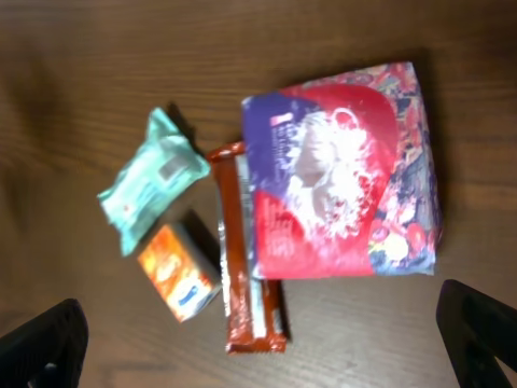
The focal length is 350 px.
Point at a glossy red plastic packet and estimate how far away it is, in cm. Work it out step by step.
Position in the image: (250, 294)
Edges: (236, 143), (257, 352)
Size in the image = √((257 - 236)² + (352 - 143)²) = 210 px
Real size ≈ 17.0 cm
Distance = focal length × real size / size in the image = 350 × 17.0 / 210 = 28.3 cm
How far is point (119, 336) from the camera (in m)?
0.375
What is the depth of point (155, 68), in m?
0.364
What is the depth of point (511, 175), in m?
0.228
